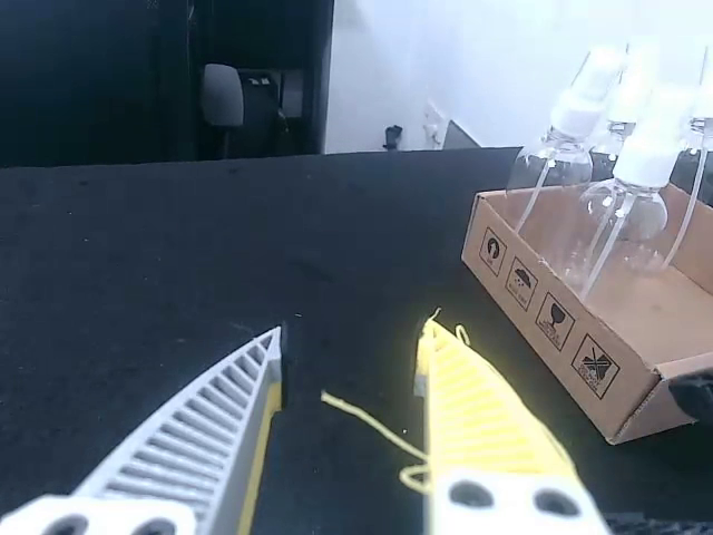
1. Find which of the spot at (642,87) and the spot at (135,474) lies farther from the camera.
the spot at (642,87)
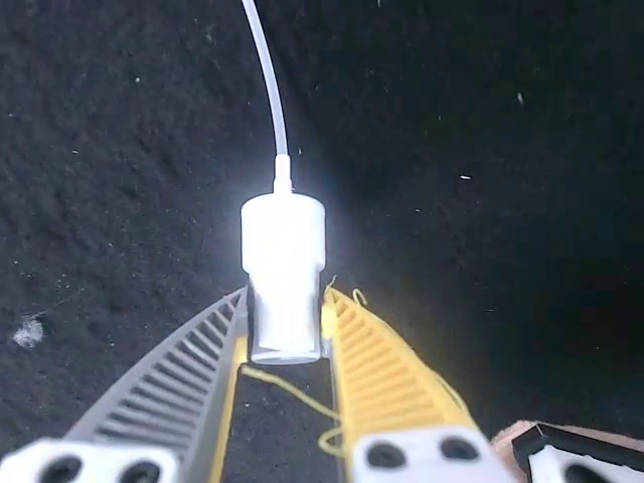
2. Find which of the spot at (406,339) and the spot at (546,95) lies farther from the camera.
the spot at (406,339)
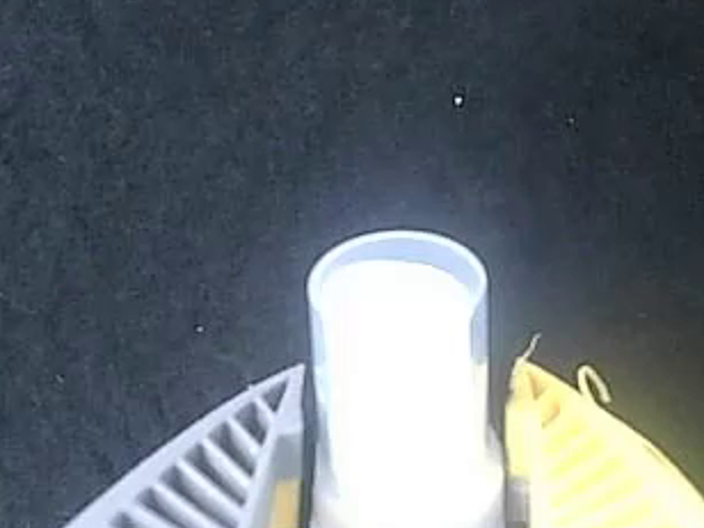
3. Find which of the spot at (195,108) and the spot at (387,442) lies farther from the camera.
the spot at (195,108)
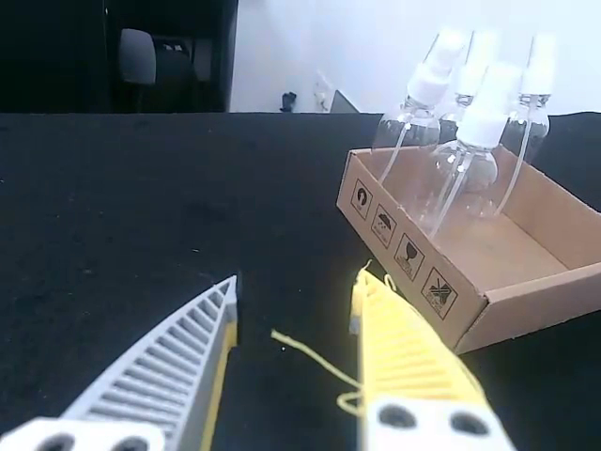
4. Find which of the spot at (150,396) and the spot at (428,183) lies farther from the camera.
the spot at (428,183)
